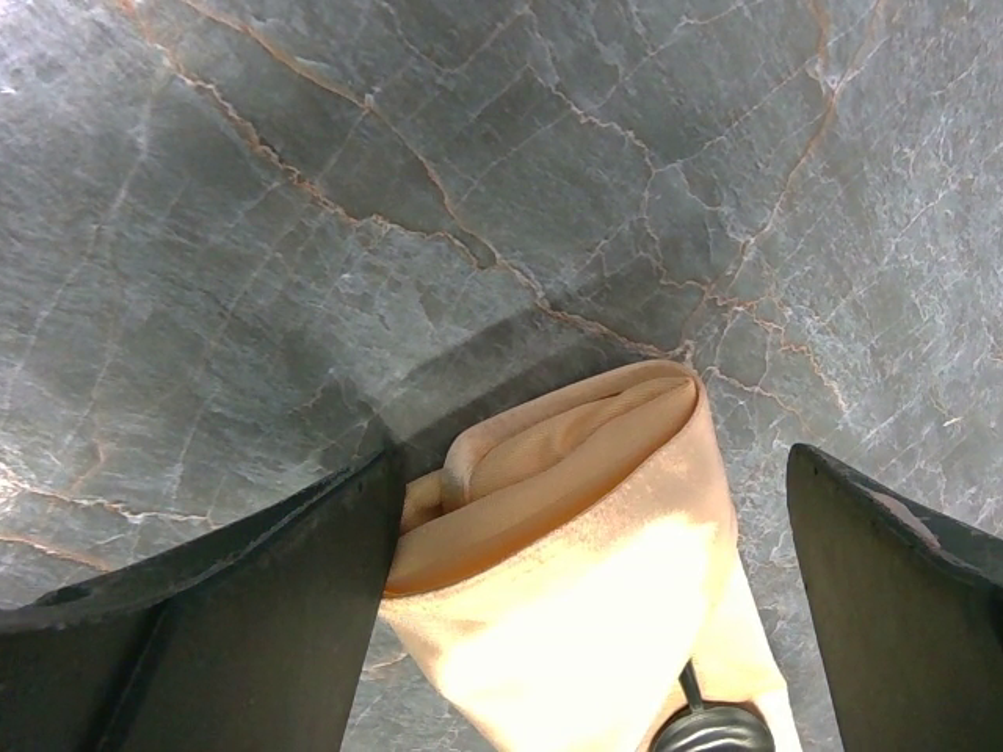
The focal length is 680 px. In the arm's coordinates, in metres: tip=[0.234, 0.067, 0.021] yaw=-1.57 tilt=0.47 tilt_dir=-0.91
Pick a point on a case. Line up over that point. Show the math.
Case: at (596, 625)
Going straight down, the gripper lands at: (587, 462)
Offset right in the image ~ -0.003 m
Offset up in the image ~ -0.041 m
Image right, in the arm's axes = (cos(yaw), sin(yaw)) = (cos(-1.57), sin(-1.57)) = (0.001, -1.000)
Image up, in the arm's axes = (-sin(yaw), cos(yaw)) = (1.000, 0.001)
Move = offset right * image right + offset up * image up = -0.003 * (0.001, -1.000) + (-0.041) * (1.000, 0.001) = (-0.041, 0.003) m
Target = tip + move = (0.234, 0.067) + (-0.041, 0.003) = (0.193, 0.070) m
Length of the move = sqrt((-0.041)**2 + 0.003**2) = 0.041 m
Lined up already (within 0.02 m)? 0.041 >= 0.02, so no
